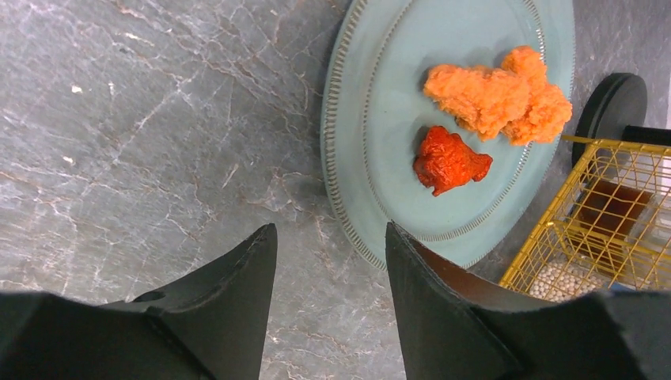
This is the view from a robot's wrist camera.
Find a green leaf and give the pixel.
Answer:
I can't tell, because I don't see any green leaf.
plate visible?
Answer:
Yes.
